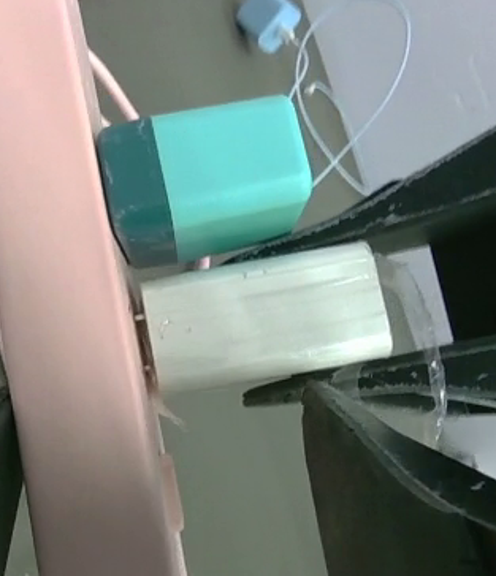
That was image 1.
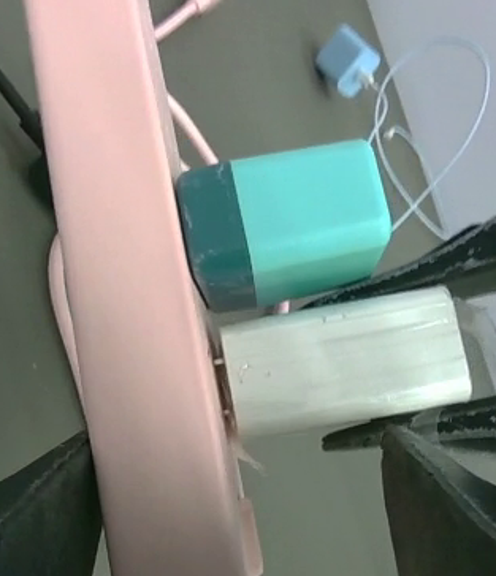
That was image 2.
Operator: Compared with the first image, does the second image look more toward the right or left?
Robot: left
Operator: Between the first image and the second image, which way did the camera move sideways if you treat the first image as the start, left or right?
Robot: left
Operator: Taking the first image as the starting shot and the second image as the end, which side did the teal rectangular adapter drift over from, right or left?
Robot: left
